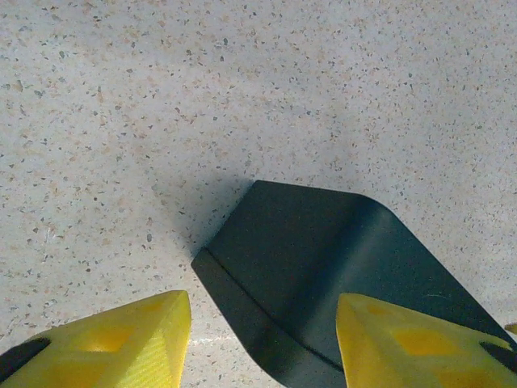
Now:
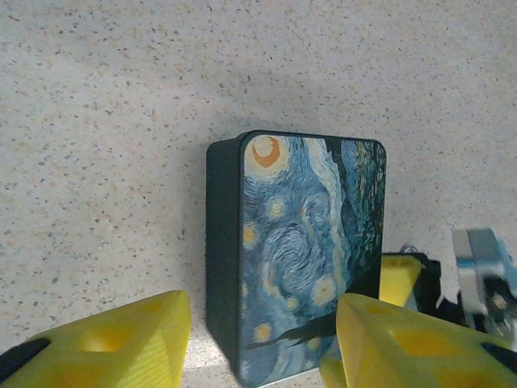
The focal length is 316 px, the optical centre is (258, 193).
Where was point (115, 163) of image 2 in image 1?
[53, 158]
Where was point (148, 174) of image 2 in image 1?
[98, 169]
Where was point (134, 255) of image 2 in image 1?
[88, 269]
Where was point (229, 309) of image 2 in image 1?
moved
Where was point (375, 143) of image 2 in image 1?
moved
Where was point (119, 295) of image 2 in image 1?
[72, 317]
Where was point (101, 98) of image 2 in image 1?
[27, 74]
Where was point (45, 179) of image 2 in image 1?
out of view
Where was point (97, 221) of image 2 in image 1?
[36, 230]
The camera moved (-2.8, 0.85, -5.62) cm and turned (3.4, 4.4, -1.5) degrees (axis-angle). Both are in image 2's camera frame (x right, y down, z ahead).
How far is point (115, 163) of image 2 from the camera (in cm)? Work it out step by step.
In image 1: (53, 158)
Lens distortion: small
Corrected for the turn = (53, 158) rotated by (-3.4, -4.4, 1.5) degrees = (19, 170)
Disparity in x = 19 − 115 = -96 px
Pixels from centre = 19 − 258 = -239 px
Depth = (focal length × move right − pixels from centre × move ahead) ÷ disparity = (316 × (-2.8) − (-239) × (-5.62)) ÷ (-96) = (-884.8 − 1343.18) ÷ (-96) = -2227.98 ÷ (-96) = 23.2 cm
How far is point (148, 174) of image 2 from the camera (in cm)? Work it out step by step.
In image 1: (98, 169)
Lens distortion: small
Corrected for the turn = (98, 169) rotated by (-3.4, -4.4, 1.5) degrees = (67, 183)
Disparity in x = 67 − 148 = -81 px
Pixels from centre = 67 − 258 = -191 px
Depth = (focal length × move right − pixels from centre × move ahead) ÷ disparity = (316 × (-2.8) − (-191) × (-5.62)) ÷ (-81) = (-884.8 − 1073.42) ÷ (-81) = -1958.22 ÷ (-81) = 24.2 cm
